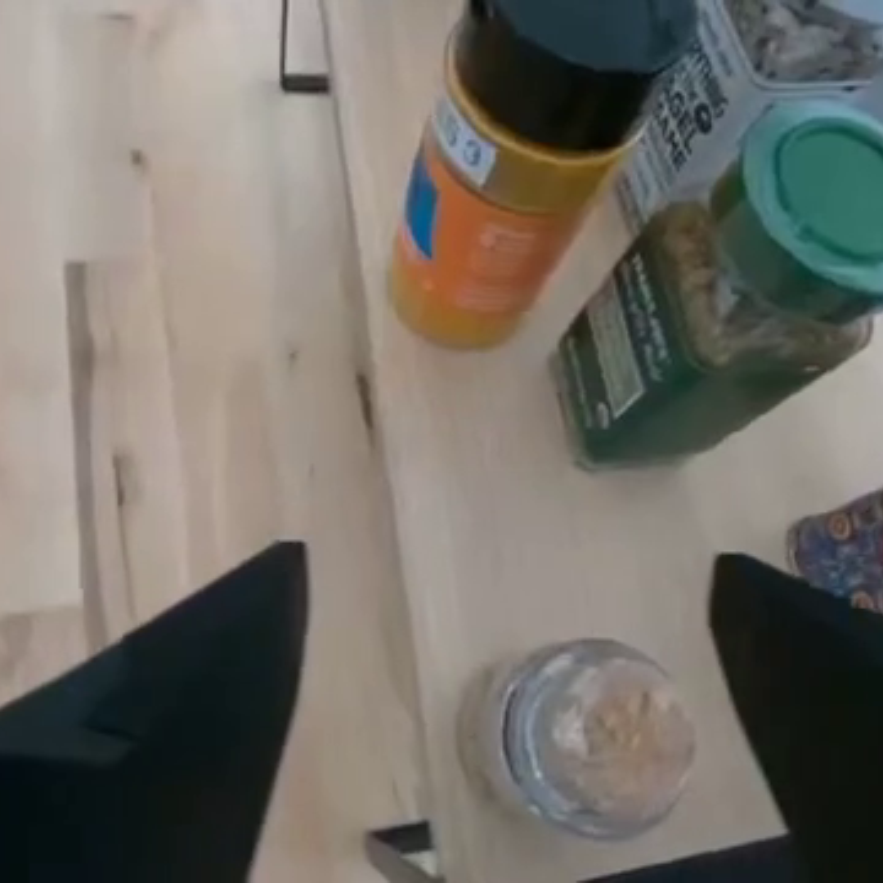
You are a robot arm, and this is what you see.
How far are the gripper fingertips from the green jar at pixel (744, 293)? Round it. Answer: About 3 inches
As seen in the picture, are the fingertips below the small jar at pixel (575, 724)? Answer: No
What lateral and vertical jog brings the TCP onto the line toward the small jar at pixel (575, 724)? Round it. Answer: 1 inch right, 2 inches down
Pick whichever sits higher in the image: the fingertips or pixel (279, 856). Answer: The fingertips
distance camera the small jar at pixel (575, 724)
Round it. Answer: About 6 inches
